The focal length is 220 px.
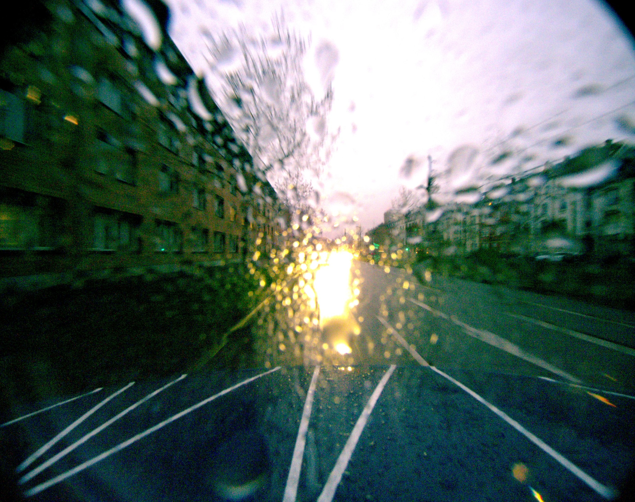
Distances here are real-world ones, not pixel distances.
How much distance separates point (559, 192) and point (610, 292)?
4422 cm

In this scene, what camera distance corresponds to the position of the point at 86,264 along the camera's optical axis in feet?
30.4

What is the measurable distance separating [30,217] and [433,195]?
20.5 meters

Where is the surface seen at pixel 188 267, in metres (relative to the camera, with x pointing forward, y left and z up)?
(16.42, 9.64, -1.03)

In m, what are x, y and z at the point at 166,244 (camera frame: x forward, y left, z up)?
(15.08, 10.26, 0.59)

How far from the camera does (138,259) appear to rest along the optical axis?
11.9 metres

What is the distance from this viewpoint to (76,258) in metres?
8.85

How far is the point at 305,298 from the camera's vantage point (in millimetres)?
8078

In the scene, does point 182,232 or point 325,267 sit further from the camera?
point 325,267

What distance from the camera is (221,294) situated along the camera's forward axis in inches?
311

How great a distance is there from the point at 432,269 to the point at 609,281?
26.1ft

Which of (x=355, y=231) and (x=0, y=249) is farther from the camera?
(x=355, y=231)

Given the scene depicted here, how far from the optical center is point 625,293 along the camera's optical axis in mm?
7214

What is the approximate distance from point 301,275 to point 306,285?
448 centimetres

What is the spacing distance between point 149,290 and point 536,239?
5714cm

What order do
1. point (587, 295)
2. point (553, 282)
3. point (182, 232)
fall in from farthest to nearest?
point (182, 232) > point (553, 282) > point (587, 295)

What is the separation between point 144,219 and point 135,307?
8426mm

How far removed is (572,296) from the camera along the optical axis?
6.79 meters

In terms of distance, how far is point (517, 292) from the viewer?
26.8 ft

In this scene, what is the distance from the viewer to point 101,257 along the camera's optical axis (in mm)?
9870

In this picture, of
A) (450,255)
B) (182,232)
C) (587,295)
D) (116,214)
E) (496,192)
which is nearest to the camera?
(587,295)

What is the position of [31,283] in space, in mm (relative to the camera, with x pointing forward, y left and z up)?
(7487, 9630, -1022)

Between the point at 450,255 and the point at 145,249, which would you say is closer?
the point at 145,249
